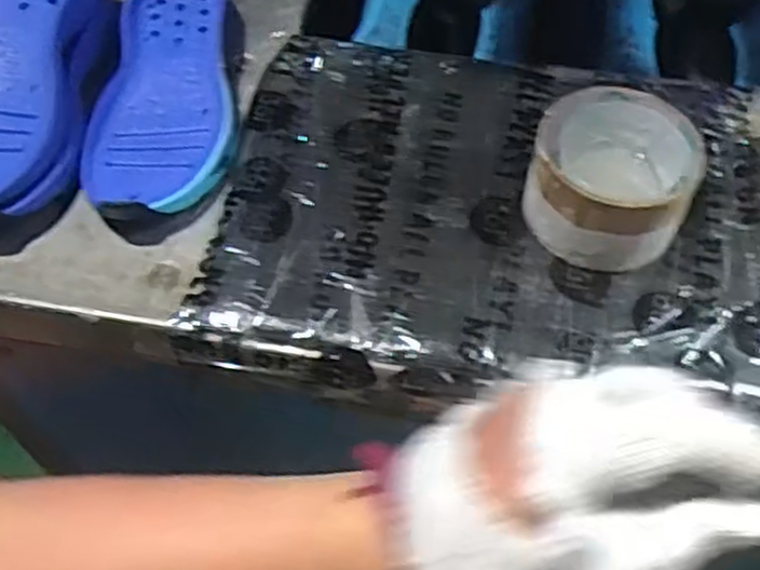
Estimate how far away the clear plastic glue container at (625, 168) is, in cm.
45.7
